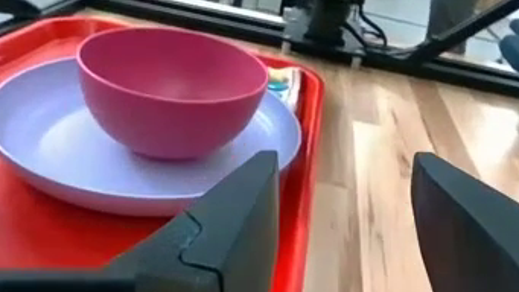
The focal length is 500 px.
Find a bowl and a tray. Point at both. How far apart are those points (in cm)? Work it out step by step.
Bowl: at (174, 85), depth ≈ 45.2 cm
Tray: at (5, 227), depth ≈ 30.8 cm
Gap across the image ≈ 11.4 cm
Depth gap = 45.2 - 30.8 = 14.4 cm
Total distance = √(gap across the image² + depth gap²) = √(11.4² + 14.4²) = 18.4 cm
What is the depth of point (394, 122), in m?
0.585
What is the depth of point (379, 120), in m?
0.581
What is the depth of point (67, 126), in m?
0.418
